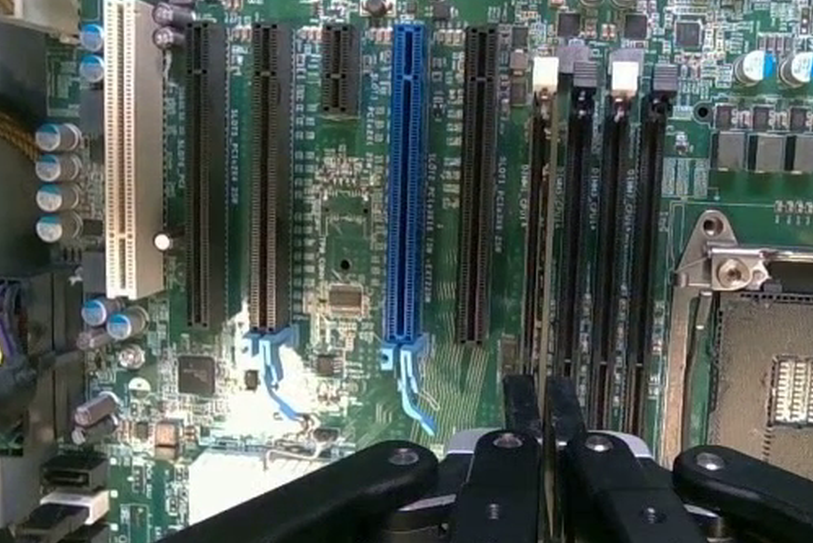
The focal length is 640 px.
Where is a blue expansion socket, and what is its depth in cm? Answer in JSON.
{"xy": [403, 193], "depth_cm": 18.2}
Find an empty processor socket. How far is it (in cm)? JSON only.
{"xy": [802, 374], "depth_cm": 18.4}
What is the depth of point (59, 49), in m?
0.19
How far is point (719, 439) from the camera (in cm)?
18.7
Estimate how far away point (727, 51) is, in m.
0.18
